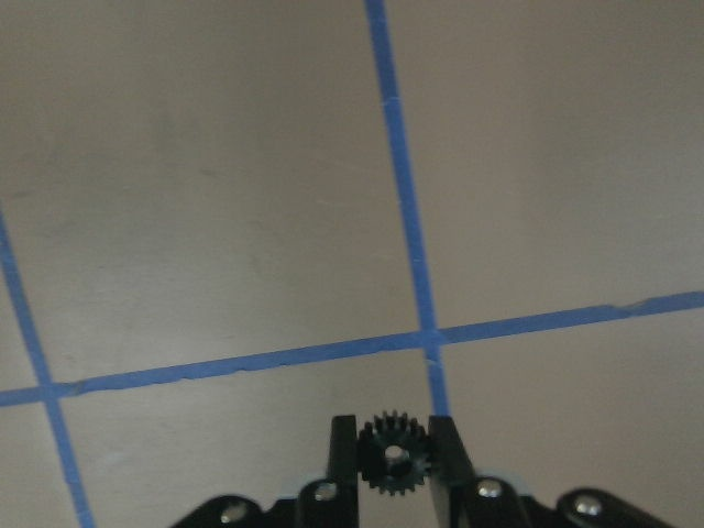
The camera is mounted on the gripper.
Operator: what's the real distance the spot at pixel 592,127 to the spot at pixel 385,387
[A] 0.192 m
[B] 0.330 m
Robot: A
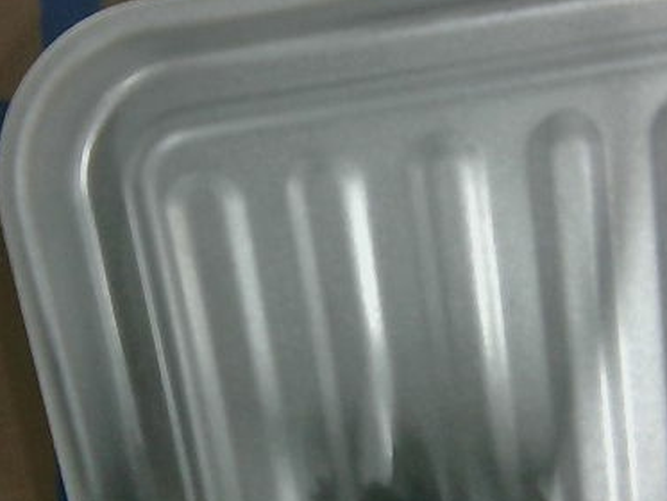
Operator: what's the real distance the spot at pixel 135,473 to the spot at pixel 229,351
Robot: 0.029 m.
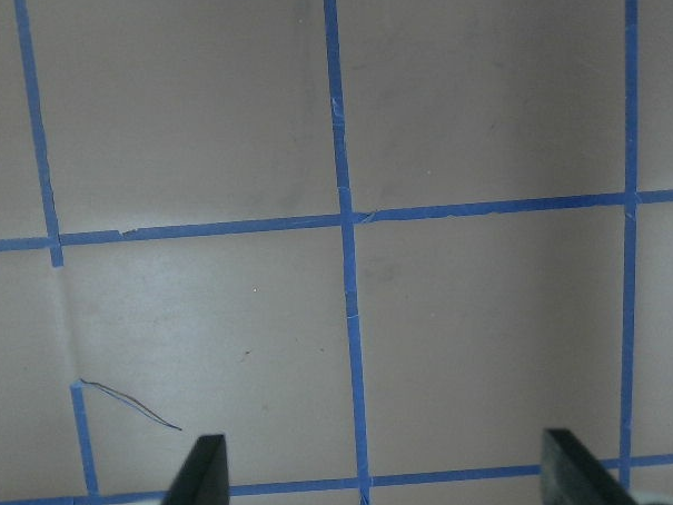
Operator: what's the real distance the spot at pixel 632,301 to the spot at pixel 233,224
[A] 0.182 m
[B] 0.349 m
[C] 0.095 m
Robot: B
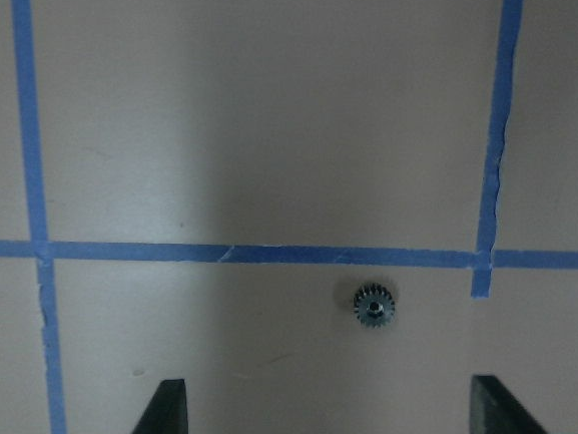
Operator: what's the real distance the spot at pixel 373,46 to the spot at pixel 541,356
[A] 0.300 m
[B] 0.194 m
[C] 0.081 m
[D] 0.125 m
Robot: B
